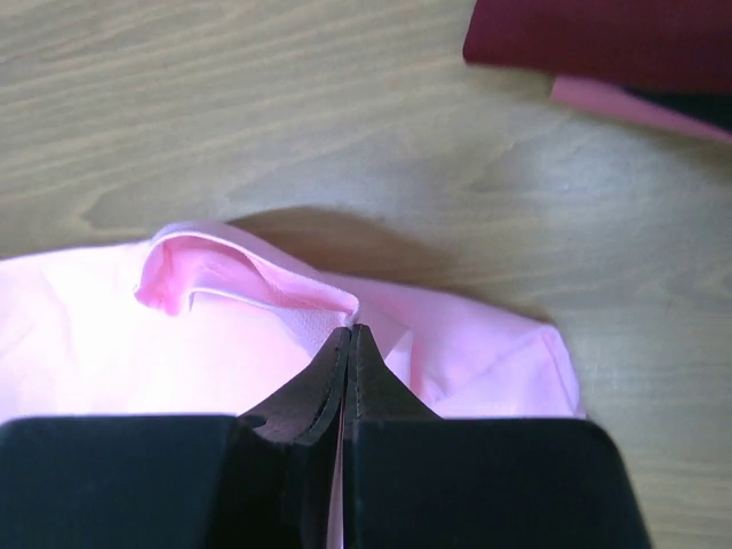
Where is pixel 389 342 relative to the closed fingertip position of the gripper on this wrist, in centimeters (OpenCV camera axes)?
(1.5, 1.2, 6.6)

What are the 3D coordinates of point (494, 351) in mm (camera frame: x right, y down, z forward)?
(63, 37, 225)

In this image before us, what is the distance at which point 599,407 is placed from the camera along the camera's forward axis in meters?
0.221

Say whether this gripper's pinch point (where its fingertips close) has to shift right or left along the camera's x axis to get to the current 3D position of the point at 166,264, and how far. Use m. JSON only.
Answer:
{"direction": "left", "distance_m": 0.101}

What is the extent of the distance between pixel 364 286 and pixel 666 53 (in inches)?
6.20

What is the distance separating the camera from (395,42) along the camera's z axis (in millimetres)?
215

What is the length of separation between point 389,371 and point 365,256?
0.141 meters

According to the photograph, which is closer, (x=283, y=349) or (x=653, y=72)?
(x=653, y=72)

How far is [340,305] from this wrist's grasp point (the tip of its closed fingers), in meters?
0.043

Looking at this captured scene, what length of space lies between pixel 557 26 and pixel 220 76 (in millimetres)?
174

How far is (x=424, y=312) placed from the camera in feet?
0.764

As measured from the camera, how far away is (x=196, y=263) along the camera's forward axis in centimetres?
23.3

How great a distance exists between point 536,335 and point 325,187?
0.130m

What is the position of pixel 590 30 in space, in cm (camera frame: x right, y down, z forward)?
(6.8, -7.6, 13.7)

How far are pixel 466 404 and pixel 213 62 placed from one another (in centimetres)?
22.6

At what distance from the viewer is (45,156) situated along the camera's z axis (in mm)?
282

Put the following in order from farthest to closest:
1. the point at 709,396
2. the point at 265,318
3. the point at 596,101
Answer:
the point at 265,318 > the point at 709,396 > the point at 596,101

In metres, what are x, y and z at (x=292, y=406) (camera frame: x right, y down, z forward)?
(-0.014, 0.024, 0.083)

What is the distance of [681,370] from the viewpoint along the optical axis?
0.682 ft

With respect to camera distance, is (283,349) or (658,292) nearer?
(658,292)

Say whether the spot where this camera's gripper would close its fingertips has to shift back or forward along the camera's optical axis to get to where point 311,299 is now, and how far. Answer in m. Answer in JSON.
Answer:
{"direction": "forward", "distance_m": 0.048}

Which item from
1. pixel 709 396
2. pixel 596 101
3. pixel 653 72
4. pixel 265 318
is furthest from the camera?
pixel 265 318

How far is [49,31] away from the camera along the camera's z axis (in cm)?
26.4

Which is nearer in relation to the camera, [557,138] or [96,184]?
[557,138]

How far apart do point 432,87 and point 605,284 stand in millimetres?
123

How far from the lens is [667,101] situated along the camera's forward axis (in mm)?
164

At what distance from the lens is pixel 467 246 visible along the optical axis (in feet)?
0.734
